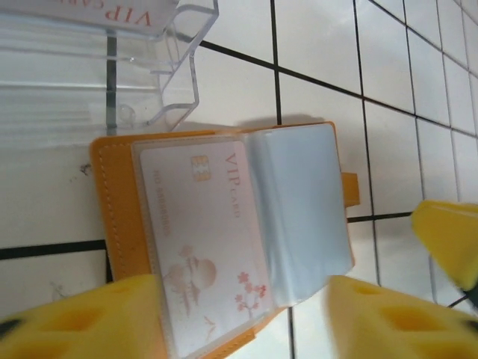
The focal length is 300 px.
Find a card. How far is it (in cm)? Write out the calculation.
Position in the image: (199, 194)
Edges: (190, 145), (225, 333)
Size in the image = √((225 - 190)² + (333 - 145)²) = 191 px
Physical size ≈ 8.5 cm
Distance from the camera = focal length · physical size / size in the image = 300 · 8.5 / 191 = 13.4 cm
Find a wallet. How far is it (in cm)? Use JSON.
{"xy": [231, 213], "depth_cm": 14.2}
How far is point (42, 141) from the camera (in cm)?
10.8
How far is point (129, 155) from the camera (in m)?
0.114
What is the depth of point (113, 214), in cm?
10.9
